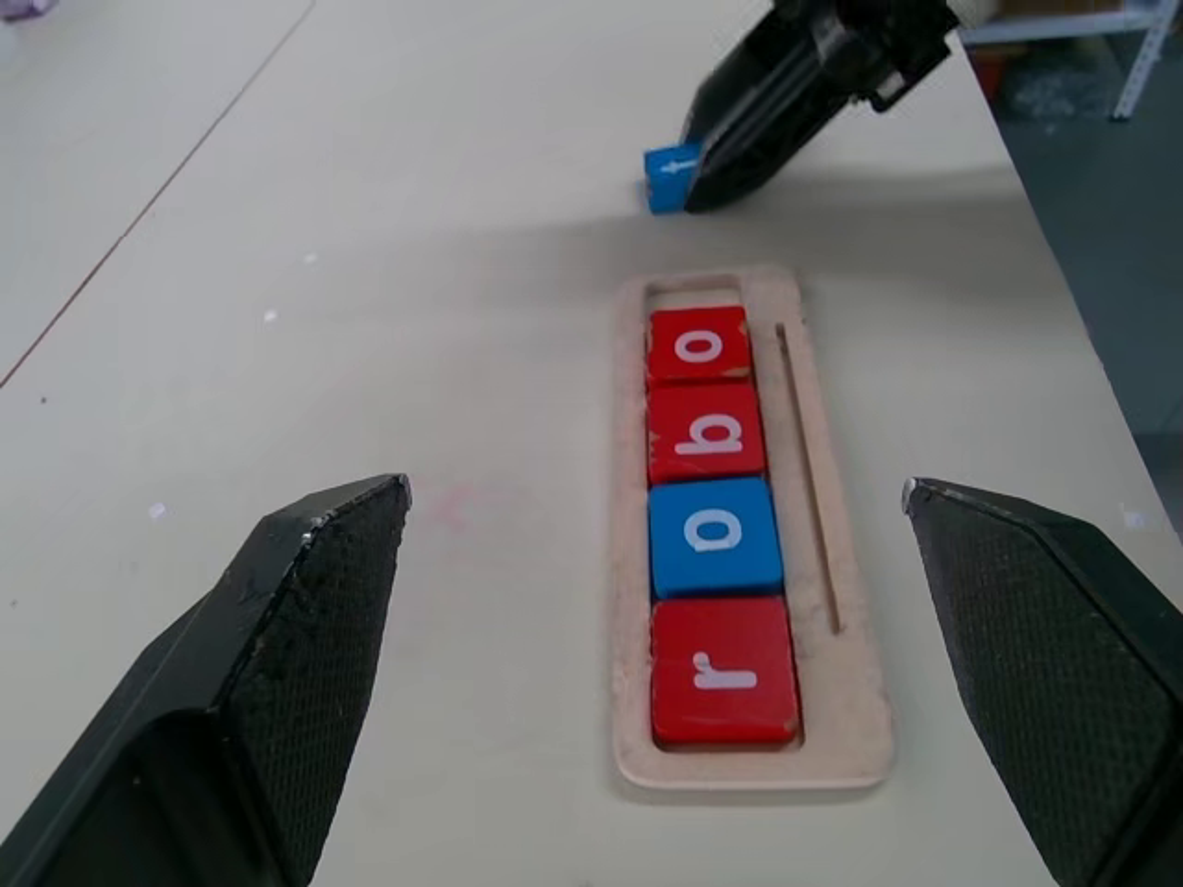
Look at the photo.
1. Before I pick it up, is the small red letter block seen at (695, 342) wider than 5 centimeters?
nope
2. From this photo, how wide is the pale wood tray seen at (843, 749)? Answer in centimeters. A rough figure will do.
The pale wood tray seen at (843, 749): about 6 centimeters.
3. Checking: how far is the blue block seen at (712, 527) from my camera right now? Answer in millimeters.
The depth is 180 millimeters.
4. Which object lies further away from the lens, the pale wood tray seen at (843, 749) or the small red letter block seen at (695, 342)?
The small red letter block lies farther out.
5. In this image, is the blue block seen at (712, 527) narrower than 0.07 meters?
yep
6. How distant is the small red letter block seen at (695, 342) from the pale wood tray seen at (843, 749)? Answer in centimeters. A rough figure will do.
12 centimeters
